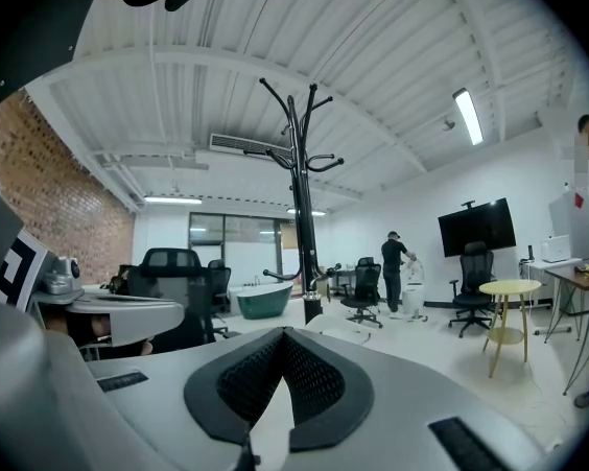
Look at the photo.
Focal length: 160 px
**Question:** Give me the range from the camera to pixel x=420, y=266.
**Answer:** 3.35 meters

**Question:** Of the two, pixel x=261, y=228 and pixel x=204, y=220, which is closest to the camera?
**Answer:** pixel x=204, y=220

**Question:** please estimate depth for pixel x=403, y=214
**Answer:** 3.97 meters

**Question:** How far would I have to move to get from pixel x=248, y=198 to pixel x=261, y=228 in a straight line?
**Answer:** 1.32 meters

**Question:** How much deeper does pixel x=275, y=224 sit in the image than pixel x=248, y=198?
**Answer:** 1.18 meters

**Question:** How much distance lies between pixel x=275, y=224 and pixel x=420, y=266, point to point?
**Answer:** 5.08 meters

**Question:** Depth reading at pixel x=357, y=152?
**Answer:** 3.18 meters

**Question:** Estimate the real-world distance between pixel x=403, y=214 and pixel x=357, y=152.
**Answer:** 2.19 meters

